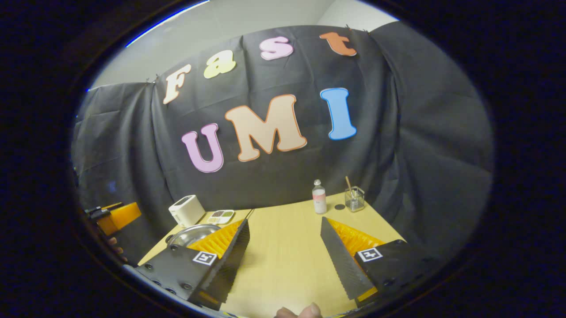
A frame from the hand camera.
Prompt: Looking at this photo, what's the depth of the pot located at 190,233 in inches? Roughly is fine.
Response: about 17 in

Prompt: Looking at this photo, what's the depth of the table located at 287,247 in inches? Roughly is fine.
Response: about 18 in

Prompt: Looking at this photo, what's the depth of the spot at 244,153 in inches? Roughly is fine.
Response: about 29 in

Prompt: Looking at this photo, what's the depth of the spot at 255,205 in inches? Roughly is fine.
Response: about 32 in

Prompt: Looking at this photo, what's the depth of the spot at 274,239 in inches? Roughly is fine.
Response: about 21 in

